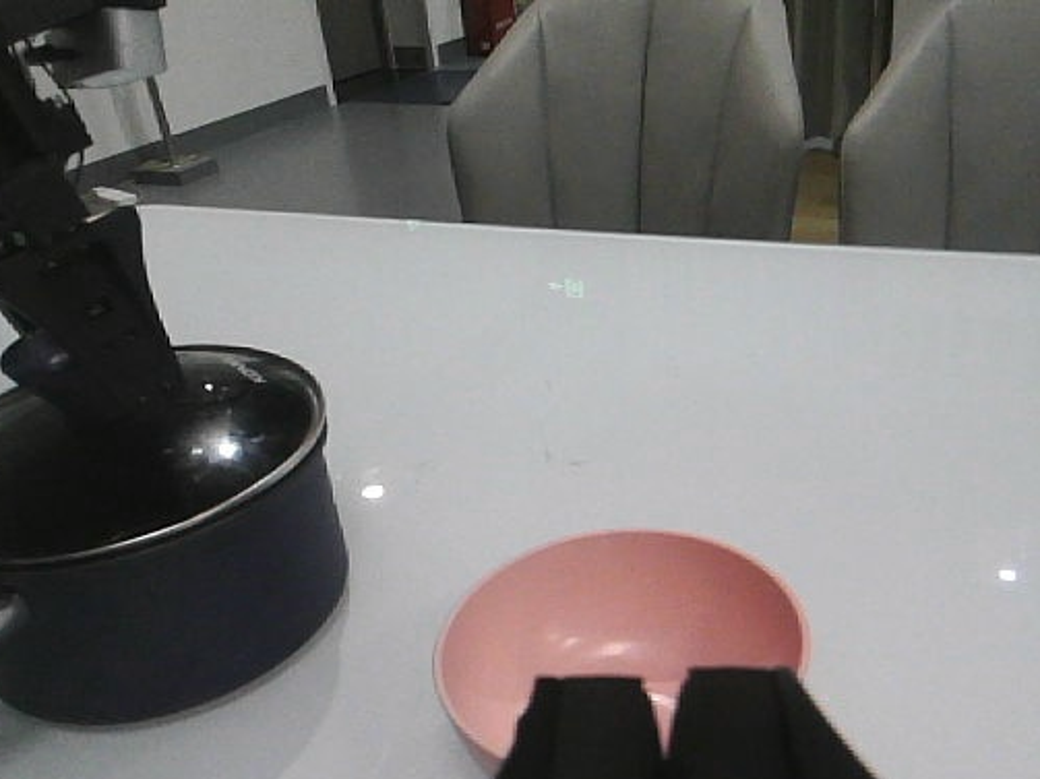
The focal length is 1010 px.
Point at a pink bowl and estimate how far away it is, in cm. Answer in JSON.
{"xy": [629, 608], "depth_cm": 42.4}
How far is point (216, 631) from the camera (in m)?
0.416
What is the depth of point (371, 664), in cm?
44.8
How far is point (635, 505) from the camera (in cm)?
54.9
